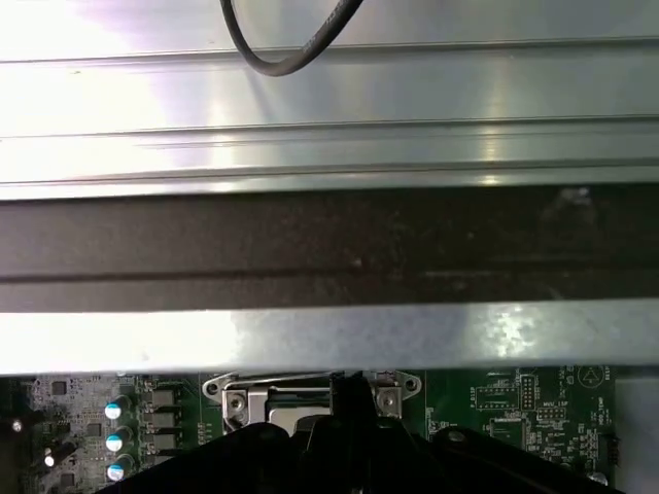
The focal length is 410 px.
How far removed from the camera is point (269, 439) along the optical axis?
0.339ft

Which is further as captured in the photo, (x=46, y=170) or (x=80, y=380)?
(x=46, y=170)

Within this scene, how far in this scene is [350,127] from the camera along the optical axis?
0.22 metres

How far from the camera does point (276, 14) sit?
21.2 centimetres

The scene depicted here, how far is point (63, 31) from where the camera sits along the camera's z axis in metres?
0.21

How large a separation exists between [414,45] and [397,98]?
28 mm

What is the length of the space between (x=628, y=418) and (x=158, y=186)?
27.3cm

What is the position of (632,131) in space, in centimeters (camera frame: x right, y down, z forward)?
(16.2, -6.6, 21.4)

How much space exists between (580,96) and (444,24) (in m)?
0.08

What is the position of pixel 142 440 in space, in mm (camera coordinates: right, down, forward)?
(-89, 90, 196)

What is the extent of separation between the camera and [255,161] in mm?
219

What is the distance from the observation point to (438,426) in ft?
0.63

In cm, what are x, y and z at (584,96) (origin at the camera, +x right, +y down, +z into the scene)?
(13.5, -8.4, 21.2)

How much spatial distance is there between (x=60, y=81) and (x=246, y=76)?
10.1cm

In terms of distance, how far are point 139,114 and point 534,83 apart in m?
0.21

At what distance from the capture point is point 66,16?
214 mm

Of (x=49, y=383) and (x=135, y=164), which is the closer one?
(x=49, y=383)

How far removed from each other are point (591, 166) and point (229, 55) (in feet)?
0.66

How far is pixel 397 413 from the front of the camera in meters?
0.19

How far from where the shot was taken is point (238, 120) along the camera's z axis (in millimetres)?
217

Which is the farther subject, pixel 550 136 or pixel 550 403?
pixel 550 136
